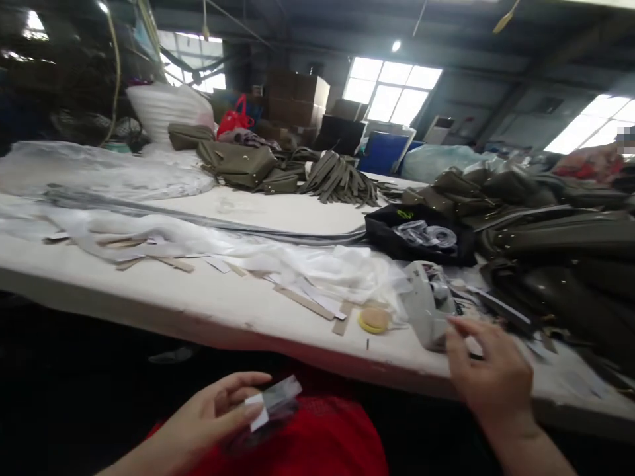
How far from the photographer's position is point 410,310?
17.25 inches

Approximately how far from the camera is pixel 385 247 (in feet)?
2.03

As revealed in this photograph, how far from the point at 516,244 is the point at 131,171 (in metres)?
1.25

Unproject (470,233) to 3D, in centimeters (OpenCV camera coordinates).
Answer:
(54.4, -2.1, 73.9)

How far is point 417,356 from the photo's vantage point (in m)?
0.37

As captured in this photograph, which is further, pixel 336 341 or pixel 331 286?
pixel 331 286

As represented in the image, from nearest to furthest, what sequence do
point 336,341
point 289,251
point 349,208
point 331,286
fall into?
point 336,341 → point 331,286 → point 289,251 → point 349,208

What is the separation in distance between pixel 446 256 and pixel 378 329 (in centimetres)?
37.5

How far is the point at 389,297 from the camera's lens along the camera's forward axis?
45.8 cm

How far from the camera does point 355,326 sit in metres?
0.40

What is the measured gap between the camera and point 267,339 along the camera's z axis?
0.39 m

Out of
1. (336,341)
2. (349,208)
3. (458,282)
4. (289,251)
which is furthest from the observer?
(349,208)

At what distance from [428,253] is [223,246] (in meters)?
0.56

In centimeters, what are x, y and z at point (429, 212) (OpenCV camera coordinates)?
(42.7, -13.0, 79.3)

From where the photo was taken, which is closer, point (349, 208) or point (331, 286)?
point (331, 286)

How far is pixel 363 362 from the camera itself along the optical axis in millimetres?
356

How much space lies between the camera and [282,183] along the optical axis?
90.3 cm

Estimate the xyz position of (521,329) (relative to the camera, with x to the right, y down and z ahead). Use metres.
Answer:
(0.444, 0.264, 0.453)

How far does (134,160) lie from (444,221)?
117.6 cm

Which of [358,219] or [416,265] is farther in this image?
[358,219]

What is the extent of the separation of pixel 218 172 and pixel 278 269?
28.41 inches

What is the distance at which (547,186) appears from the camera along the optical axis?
2.774 ft

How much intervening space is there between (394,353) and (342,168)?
1006 mm
